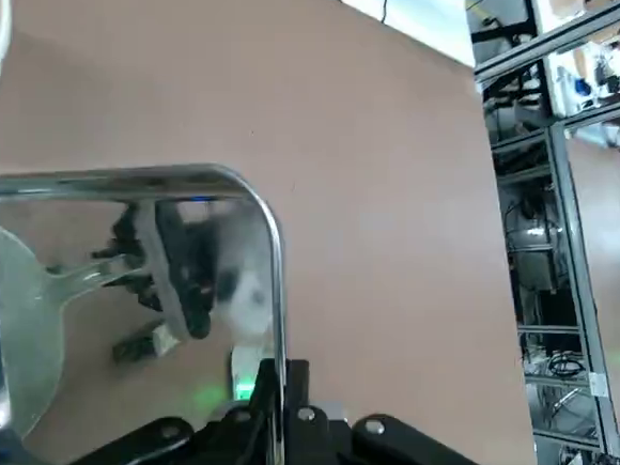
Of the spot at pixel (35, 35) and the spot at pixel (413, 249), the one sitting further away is the spot at pixel (413, 249).
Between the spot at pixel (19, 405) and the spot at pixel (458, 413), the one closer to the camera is the spot at pixel (19, 405).
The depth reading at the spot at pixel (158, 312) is 20 cm.
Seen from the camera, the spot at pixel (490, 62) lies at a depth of 111 cm.
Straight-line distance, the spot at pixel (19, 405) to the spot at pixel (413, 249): 67 cm.
